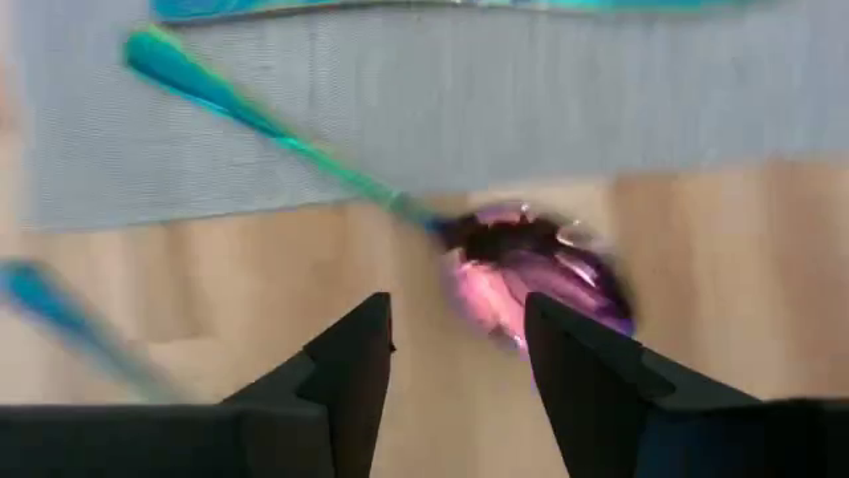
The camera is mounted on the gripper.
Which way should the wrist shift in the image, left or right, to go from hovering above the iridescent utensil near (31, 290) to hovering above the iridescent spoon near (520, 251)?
right
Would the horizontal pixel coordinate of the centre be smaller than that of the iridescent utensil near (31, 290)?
no
